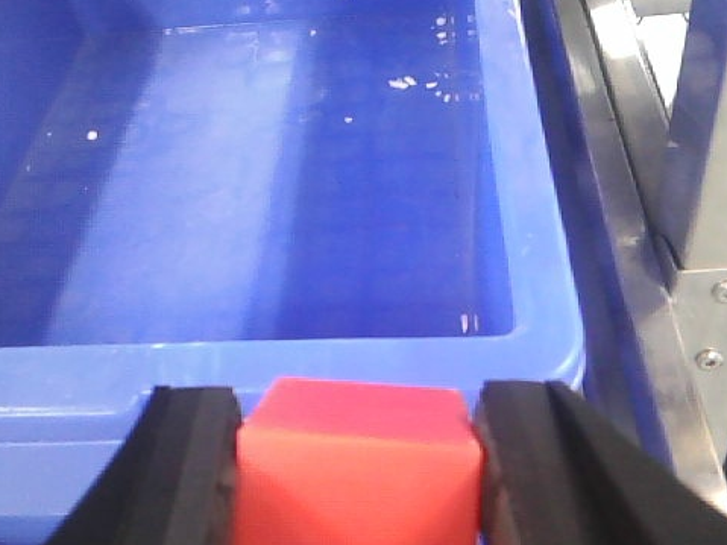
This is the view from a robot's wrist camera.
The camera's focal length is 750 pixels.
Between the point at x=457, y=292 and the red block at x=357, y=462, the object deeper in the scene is the point at x=457, y=292.
